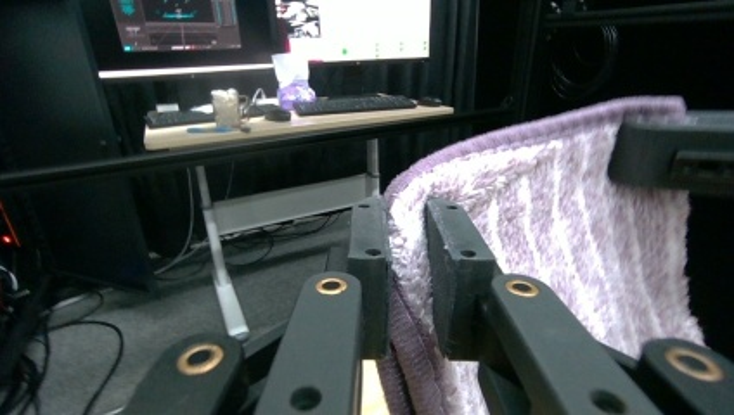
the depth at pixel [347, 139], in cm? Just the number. 106
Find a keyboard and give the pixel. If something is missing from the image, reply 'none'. [355, 104]
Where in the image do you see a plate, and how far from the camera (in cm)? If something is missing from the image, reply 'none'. none
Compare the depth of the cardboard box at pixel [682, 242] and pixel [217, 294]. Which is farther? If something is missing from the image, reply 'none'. none
